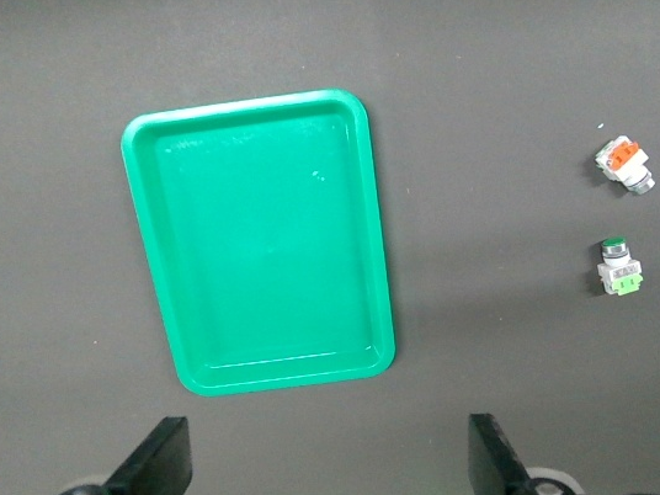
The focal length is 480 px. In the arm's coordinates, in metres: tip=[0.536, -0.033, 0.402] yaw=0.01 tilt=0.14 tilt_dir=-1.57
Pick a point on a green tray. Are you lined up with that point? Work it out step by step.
Green tray: at (256, 205)
Where the gripper would land: (351, 242)
Gap right in the image ≈ -0.108 m
Gap up in the image ≈ 0.047 m
Image right, in the arm's axes = (cos(yaw), sin(yaw)) = (cos(0.01), sin(0.01)) = (1.000, 0.010)
Image up, in the arm's axes = (-sin(yaw), cos(yaw)) = (-0.010, 1.000)
Move = gap right * image right + gap up * image up = -0.108 * (1.000, 0.010) + 0.047 * (-0.010, 1.000) = (-0.108, 0.046) m
Target = tip + move = (0.536, -0.033) + (-0.108, 0.046) = (0.428, 0.013) m
Length of the move = sqrt((-0.108)^2 + 0.046^2) = 0.117 m
Lined up (within 0.02 m)? 0.117 >= 0.02, so no
